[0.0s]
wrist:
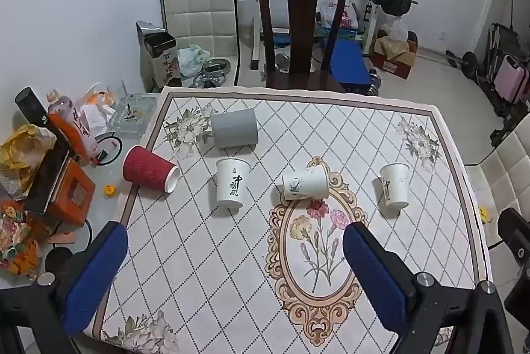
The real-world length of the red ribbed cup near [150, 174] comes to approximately 12.8 cm.
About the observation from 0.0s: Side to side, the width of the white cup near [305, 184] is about 5.7 cm.
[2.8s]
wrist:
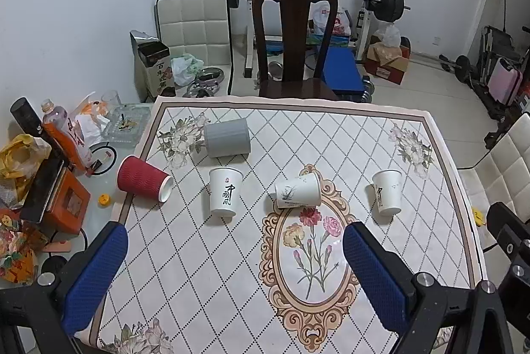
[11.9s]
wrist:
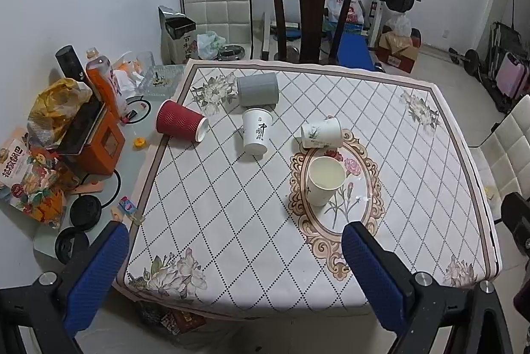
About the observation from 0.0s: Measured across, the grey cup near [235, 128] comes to 10.0 cm.
